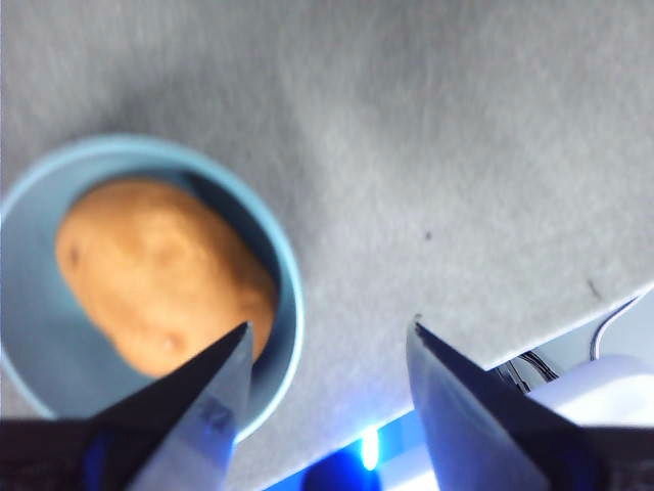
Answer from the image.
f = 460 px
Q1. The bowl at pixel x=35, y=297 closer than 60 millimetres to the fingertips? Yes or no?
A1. No.

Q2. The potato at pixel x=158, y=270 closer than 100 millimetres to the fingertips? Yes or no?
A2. Yes.

